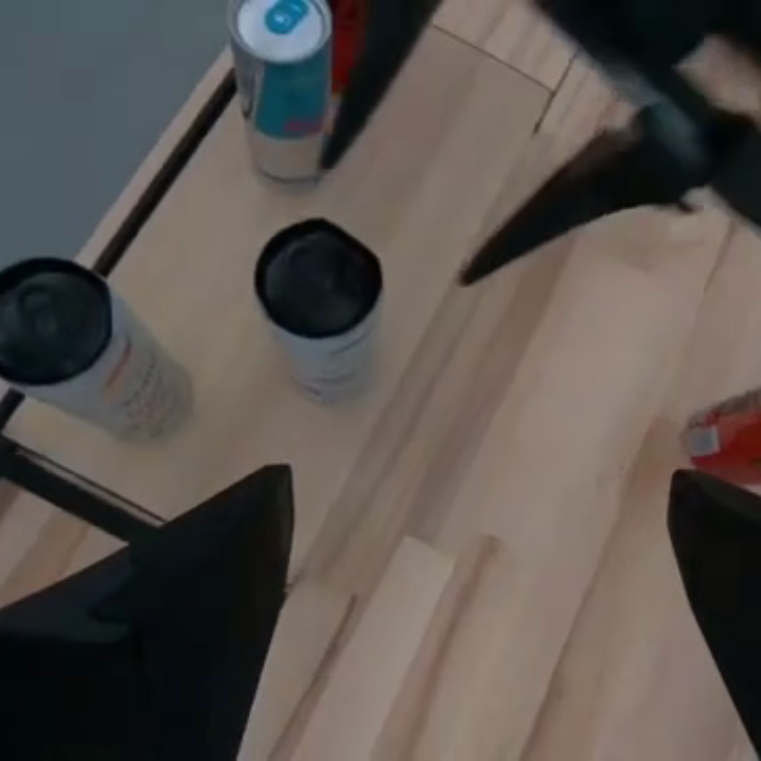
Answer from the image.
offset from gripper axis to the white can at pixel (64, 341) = 16.0 centimetres left, 2.0 centimetres down
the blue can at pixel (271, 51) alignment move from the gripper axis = 9.6 centimetres left, 9.8 centimetres up
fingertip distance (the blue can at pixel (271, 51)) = 31.7 centimetres
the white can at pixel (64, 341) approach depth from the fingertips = 16.5 centimetres
